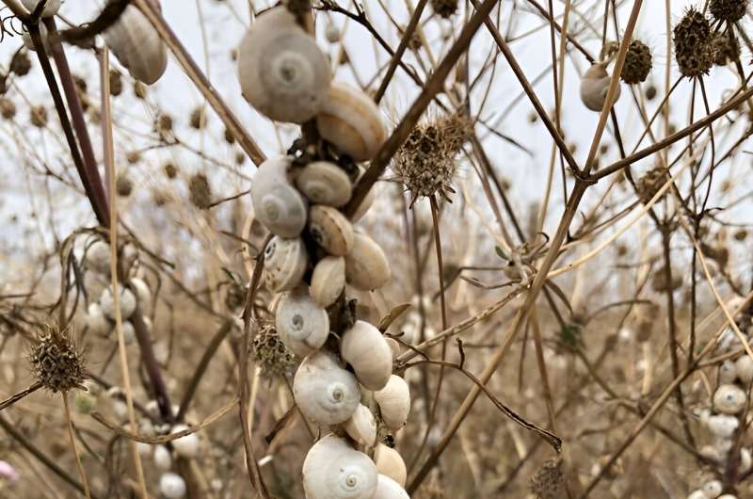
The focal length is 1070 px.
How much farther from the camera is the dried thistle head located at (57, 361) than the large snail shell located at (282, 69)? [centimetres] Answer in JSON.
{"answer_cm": 7.7}
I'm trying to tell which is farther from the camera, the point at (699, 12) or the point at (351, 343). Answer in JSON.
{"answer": "point at (699, 12)"}
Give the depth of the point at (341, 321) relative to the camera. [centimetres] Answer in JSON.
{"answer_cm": 19.5}
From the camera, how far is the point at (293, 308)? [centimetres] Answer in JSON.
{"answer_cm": 18.6}
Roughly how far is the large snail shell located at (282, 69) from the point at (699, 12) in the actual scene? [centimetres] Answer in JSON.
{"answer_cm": 14.2}
